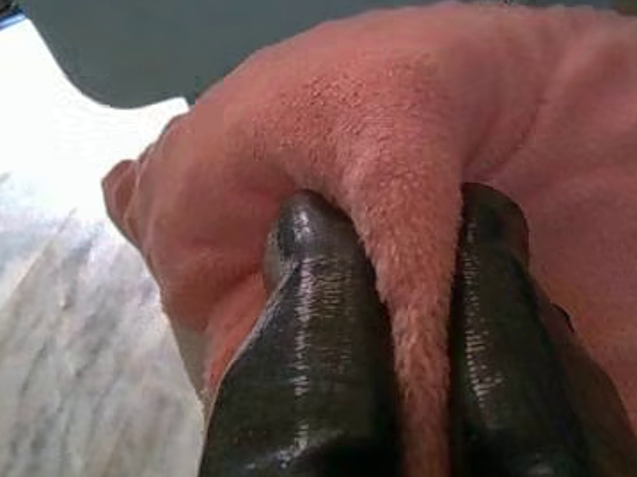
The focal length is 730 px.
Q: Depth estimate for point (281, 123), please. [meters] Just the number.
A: 0.101
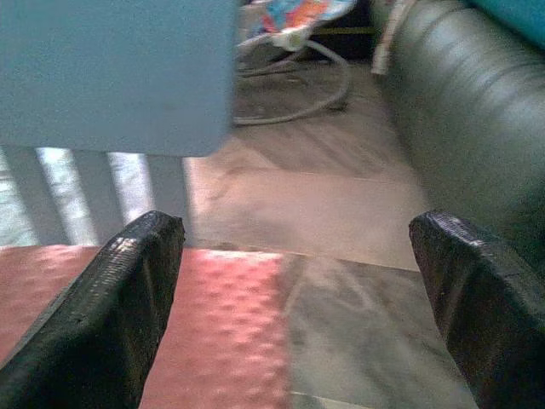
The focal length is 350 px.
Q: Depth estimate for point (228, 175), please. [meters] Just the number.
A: 1.033
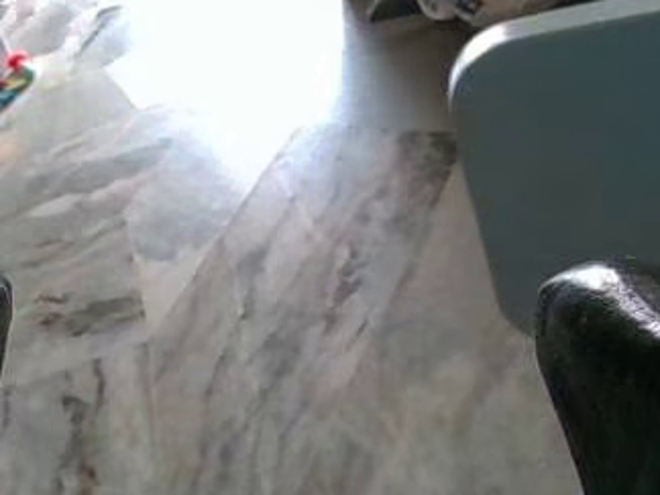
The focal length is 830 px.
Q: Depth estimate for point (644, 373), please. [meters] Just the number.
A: 0.080
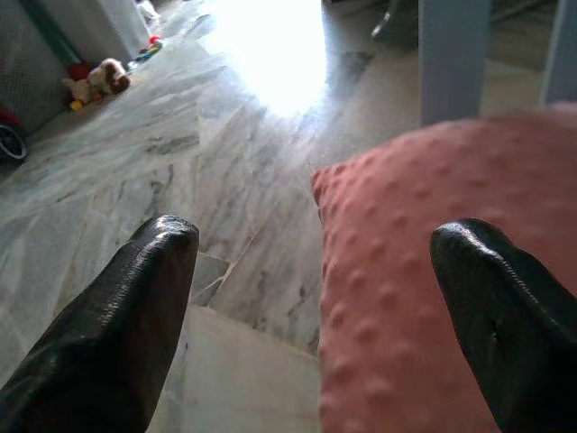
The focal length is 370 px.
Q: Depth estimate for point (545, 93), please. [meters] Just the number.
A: 0.278
